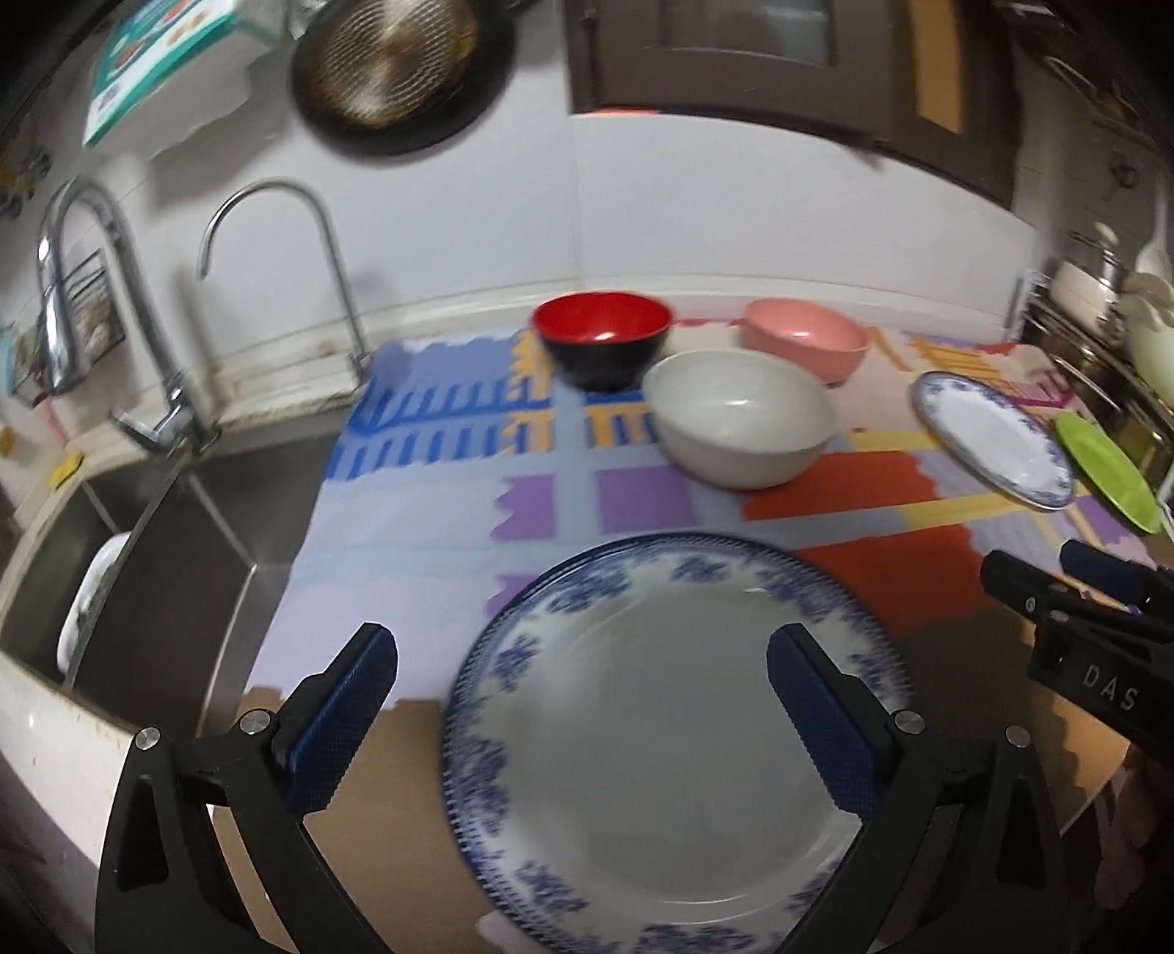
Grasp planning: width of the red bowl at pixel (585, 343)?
~8.6 cm
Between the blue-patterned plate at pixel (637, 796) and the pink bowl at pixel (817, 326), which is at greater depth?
The pink bowl
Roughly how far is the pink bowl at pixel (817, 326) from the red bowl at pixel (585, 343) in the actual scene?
~25.6 cm
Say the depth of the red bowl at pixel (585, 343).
~29.8 cm
